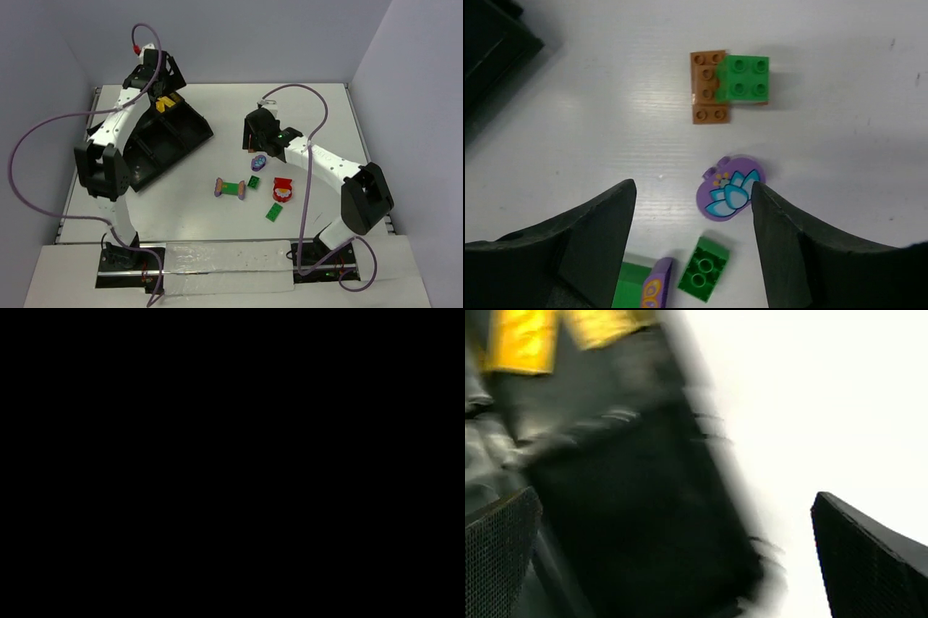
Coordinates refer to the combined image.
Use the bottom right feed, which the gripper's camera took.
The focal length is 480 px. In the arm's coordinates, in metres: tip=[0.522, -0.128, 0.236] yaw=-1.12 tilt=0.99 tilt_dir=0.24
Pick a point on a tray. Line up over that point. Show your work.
Tray: at (646, 501)
Spot straight below the gripper: (596, 485)
Offset right in the image ≈ 0.038 m
Offset up in the image ≈ -0.011 m
Image right, in the arm's axes = (cos(yaw), sin(yaw)) = (cos(-1.12), sin(-1.12)) = (0.436, -0.900)
Image up, in the arm's axes = (-sin(yaw), cos(yaw)) = (0.900, 0.436)
Move = offset right × image right + offset up × image up = 0.038 × (0.436, -0.900) + (-0.011) × (0.900, 0.436) = (0.007, -0.039) m
Target = tip + move = (0.522, -0.128) + (0.007, -0.039) = (0.529, -0.167) m
Length of the move = √(0.007² + (-0.039)²) = 0.040 m
Lined up already (within 0.02 m)? 0.040 ≥ 0.02, so no
